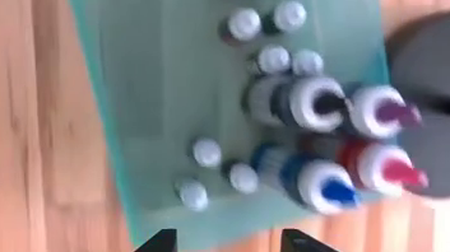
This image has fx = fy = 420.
Q: How far does the green bin at (149,95) sit from the gripper fingertips?
A: 8.2 inches, roughly.
